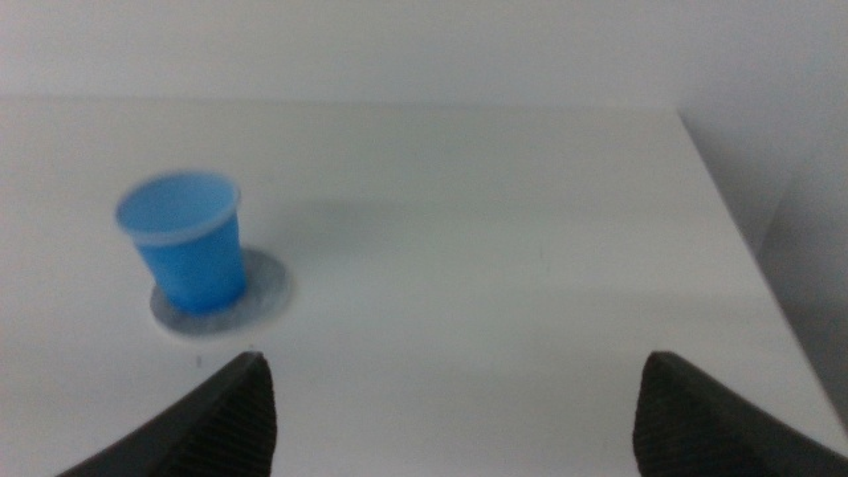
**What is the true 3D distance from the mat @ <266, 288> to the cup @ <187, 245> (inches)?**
3.0in

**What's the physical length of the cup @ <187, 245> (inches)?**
3.4in

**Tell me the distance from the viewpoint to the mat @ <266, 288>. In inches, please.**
15.8in

